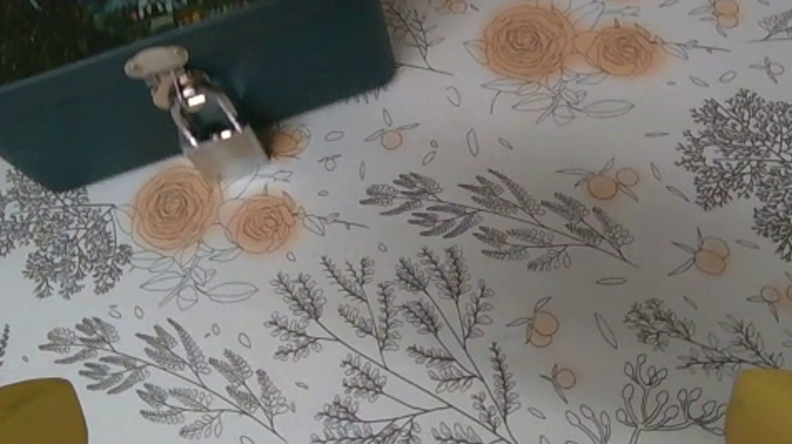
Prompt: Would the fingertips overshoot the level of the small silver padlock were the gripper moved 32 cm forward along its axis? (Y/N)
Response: Y

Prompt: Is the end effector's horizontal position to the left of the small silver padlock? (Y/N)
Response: N

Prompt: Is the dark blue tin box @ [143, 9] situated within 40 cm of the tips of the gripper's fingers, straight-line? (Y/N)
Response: Y

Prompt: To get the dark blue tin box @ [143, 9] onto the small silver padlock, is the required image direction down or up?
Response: Down

